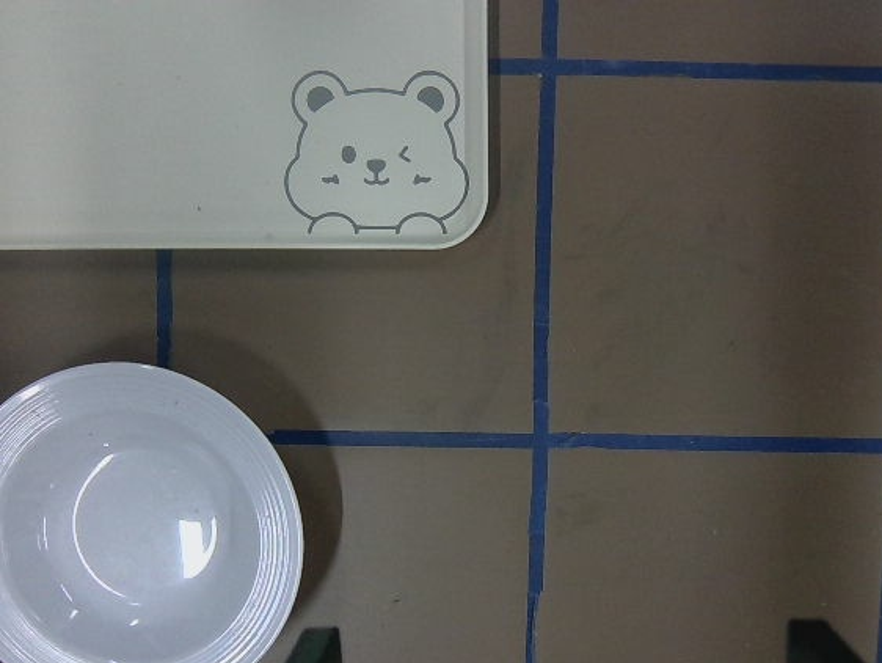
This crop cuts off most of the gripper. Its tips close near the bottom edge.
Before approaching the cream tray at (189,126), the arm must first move 21.3 cm left and 18.8 cm up.
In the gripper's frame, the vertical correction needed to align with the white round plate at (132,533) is 7.3 cm down.
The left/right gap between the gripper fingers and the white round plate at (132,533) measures 25.7 cm left.
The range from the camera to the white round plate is 47.3 cm.
